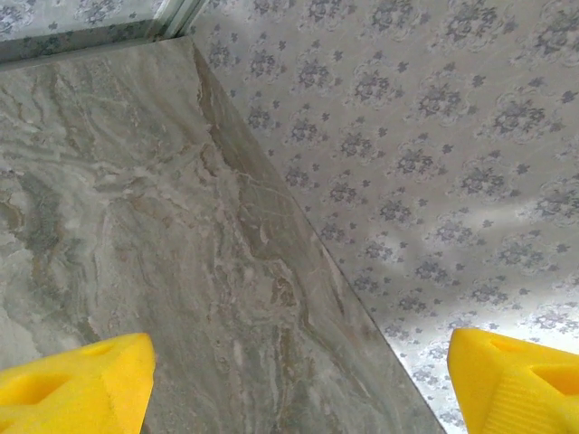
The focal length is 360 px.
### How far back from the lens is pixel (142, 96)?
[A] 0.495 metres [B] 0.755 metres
[A]

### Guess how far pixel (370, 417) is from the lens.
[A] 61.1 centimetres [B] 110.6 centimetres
[A]

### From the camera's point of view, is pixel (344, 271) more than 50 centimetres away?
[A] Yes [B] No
[A]

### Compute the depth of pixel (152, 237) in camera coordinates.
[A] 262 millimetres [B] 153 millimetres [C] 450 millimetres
[C]

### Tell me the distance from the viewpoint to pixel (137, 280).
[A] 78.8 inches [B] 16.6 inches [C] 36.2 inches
[B]

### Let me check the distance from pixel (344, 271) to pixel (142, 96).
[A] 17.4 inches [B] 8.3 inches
[A]

